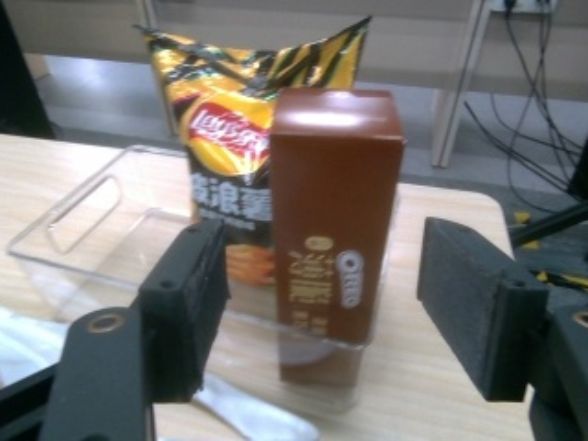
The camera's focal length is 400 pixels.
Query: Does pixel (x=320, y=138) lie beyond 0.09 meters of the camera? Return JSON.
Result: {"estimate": true}
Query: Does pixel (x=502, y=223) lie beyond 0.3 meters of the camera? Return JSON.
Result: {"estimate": true}
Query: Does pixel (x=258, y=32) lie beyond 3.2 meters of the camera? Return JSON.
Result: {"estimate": false}
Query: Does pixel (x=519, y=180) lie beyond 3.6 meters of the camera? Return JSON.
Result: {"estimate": false}
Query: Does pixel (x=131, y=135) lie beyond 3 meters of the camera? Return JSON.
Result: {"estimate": false}
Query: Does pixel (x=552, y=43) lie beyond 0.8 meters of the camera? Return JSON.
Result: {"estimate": true}
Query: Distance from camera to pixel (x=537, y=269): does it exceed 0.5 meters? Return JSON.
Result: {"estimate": true}
